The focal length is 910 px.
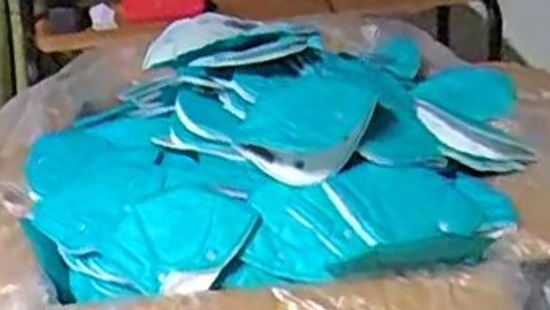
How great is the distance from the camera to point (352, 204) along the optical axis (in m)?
0.794

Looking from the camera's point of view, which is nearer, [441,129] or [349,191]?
[349,191]

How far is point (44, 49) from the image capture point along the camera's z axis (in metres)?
1.486

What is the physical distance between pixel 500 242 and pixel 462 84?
32.7 cm

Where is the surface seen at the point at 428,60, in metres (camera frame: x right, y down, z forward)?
(0.205, -0.127, 1.240)

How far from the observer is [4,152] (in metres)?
0.974

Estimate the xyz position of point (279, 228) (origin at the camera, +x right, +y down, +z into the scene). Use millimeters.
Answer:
(4, 64, 791)

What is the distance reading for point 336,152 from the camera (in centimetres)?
81.6

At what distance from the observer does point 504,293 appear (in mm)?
763

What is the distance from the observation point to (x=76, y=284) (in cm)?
81.6

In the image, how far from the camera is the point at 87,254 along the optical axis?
809 mm

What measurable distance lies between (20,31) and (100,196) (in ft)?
2.435

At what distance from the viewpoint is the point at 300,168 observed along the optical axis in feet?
2.667

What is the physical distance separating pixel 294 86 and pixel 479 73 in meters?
0.296

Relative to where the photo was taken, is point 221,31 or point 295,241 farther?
point 221,31

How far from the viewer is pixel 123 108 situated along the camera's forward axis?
1.079m

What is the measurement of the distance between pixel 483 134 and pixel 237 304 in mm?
308

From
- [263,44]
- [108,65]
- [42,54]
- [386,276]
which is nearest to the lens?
[386,276]

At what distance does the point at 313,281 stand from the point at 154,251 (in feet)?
0.460

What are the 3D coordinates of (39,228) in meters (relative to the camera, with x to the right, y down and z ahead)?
(-0.222, 0.069, 0.840)

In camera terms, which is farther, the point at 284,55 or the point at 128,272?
the point at 284,55

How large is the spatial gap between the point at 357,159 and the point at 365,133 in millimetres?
28

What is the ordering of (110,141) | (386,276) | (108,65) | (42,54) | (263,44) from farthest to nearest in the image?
(42,54)
(108,65)
(110,141)
(263,44)
(386,276)
